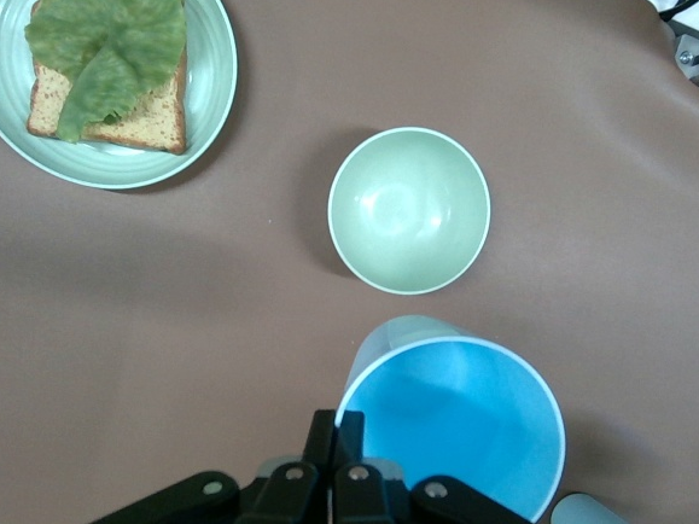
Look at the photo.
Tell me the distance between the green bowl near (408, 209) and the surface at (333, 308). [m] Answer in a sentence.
I'd say 0.114 m.

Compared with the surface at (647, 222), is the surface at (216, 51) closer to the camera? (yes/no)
yes

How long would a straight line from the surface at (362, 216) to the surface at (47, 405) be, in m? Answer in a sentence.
My estimate is 0.326 m.

